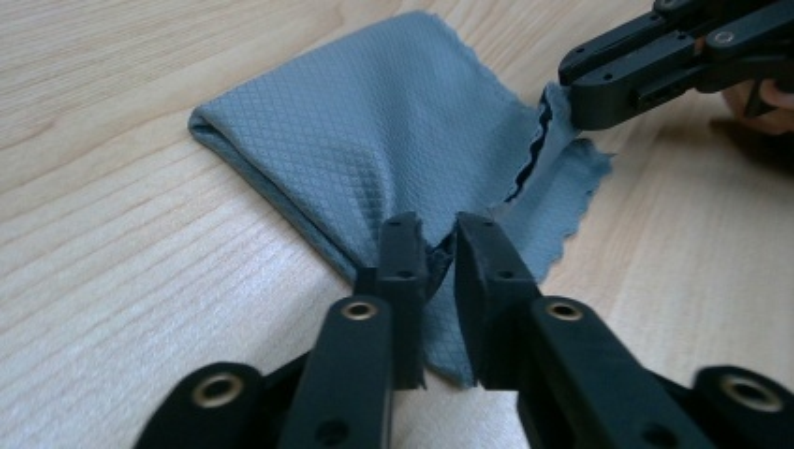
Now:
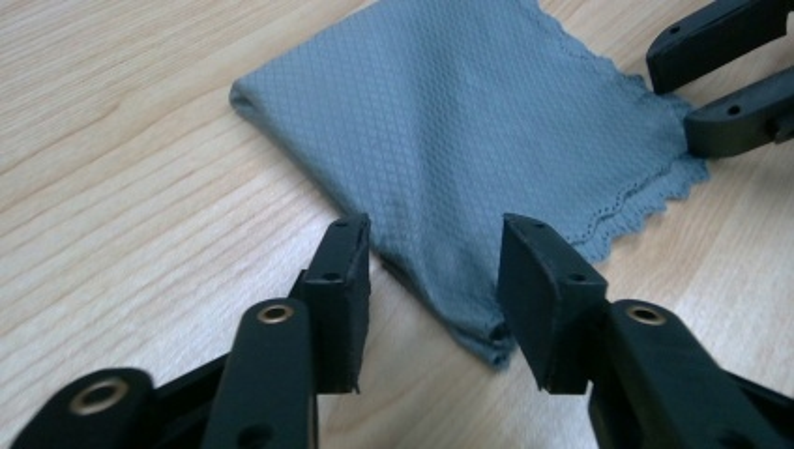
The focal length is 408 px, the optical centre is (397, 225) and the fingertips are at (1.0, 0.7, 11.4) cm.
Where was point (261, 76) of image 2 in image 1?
[226, 102]
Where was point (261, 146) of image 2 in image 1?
[223, 175]
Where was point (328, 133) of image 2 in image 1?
[304, 154]
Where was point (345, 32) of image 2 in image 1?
[308, 61]
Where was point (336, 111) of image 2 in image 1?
[308, 128]
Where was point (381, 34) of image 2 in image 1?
[343, 62]
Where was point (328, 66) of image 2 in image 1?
[295, 88]
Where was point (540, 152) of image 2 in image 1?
[477, 184]
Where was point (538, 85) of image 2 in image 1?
[476, 125]
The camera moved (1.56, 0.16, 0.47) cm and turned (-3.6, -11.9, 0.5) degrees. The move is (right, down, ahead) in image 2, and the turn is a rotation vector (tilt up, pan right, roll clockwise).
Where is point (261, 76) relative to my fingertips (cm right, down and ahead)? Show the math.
Same point in image 1: (226, 102)
Lens distortion: small
Corrected for the turn = (226, 102) rotated by (3.6, 11.9, -0.5) degrees = (315, 83)
Parallax in x = 315 − 261 = 54 px
Pixels from centre = 315 − 397 = -82 px
Depth = (focal length × move right − pixels from centre × move ahead) / parallax = (408 × 1.56 − (-82) × 0.47) / 54 = (636.48 − (-38.54)) / 54 = 675.02 / 54 = 12.5 cm
Right of the camera = (x − centre x) × depth / focal length = (261 − 397) × 12.5 / 408 = -4.2 cm
Down from the camera = (y − centre y) × depth / focal length = (76 − 225) × 12.5 / 408 = -4.6 cm
Offset = (right, down, depth) − fingertips = (-4.2, -4.6, 12.5) − (1.0, 0.7, 11.4) = (-5.2, -5.3, 1.1) cm
If I closed now, would that point be between the fingertips? no
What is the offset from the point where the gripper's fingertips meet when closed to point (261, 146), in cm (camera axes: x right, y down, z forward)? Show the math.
Same point in image 1: (223, 175)
Lens distortion: small
Corrected for the turn = (223, 175) rotated by (3.6, 11.9, -0.5) degrees = (315, 154)
Parallax in x = 315 − 261 = 54 px
Pixels from centre = 315 − 397 = -82 px
Depth = (focal length × move right − pixels from centre × move ahead) / parallax = (408 × 1.56 − (-82) × 0.47) / 54 = (636.48 − (-38.54)) / 54 = 675.02 / 54 = 12.5 cm
Right of the camera = (x − centre x) × depth / focal length = (261 − 397) × 12.5 / 408 = -4.2 cm
Down from the camera = (y − centre y) × depth / focal length = (146 − 225) × 12.5 / 408 = -2.4 cm
Offset = (right, down, depth) − fingertips = (-4.2, -2.4, 12.5) − (1.0, 0.7, 11.4) = (-5.2, -3.1, 1.1) cm
If I closed now, would that point be between the fingertips? no
